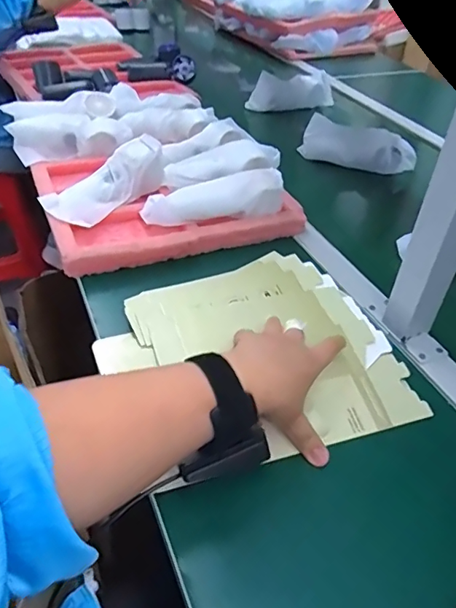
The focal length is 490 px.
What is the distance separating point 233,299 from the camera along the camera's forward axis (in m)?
0.543

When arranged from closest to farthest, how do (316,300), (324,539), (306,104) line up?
(324,539), (316,300), (306,104)

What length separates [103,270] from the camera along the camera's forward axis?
1.958ft

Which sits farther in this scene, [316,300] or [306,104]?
[306,104]

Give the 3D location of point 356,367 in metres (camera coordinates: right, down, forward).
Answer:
(0.126, 0.062, 0.480)

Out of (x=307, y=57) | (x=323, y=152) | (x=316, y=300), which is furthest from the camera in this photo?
(x=307, y=57)

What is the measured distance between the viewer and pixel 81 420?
0.296 metres

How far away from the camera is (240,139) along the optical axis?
0.739m

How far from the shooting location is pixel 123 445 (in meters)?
0.306

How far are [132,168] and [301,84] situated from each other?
0.573 metres

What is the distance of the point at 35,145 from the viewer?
30.22 inches

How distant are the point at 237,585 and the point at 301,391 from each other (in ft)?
0.537

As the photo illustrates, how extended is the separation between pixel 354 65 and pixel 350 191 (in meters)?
0.727

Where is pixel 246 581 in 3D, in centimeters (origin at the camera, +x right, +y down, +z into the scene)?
(1.5, 22.4, 39.5)

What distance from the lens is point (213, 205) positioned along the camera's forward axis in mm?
645

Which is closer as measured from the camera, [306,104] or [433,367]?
[433,367]

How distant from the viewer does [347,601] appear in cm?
37.8

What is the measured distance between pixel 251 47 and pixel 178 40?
2.338 ft

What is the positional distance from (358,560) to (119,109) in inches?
30.19

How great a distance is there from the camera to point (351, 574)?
15.35 inches

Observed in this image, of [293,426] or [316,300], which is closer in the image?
[293,426]

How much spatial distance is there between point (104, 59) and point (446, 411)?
1.149m

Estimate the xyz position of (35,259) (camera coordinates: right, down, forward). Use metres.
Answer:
(-0.616, -0.141, 1.561)
